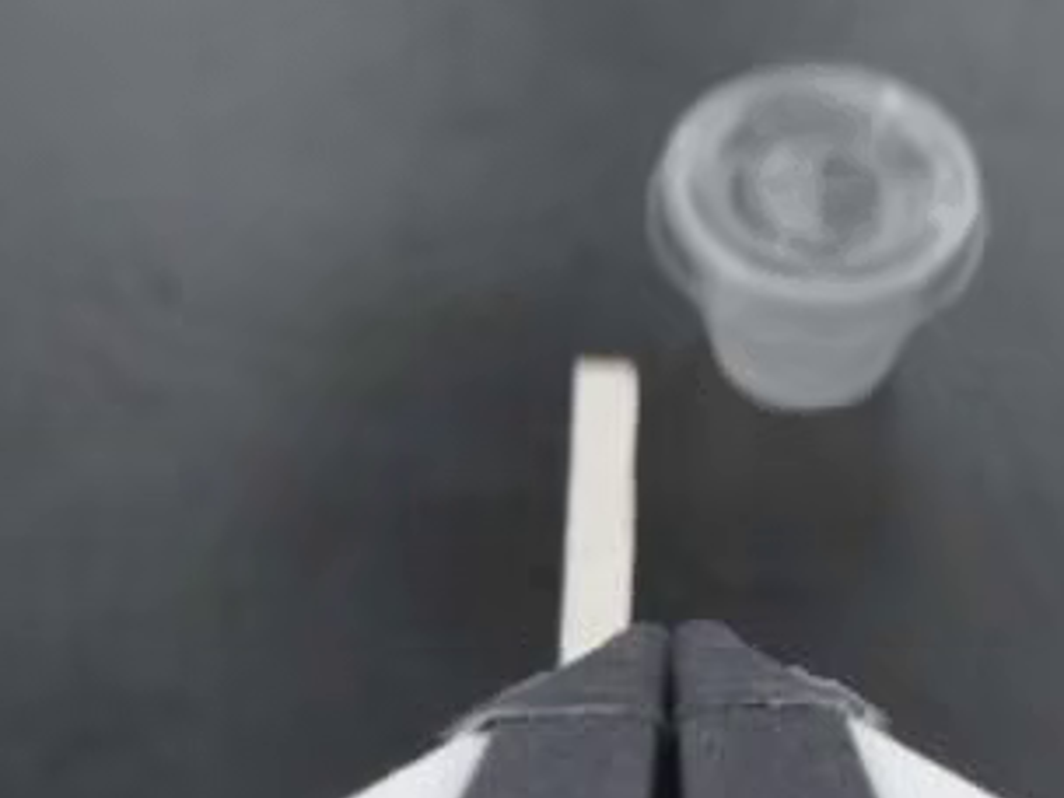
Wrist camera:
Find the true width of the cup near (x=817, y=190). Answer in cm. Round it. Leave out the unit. 4
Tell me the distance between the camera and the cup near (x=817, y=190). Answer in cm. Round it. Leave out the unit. 31
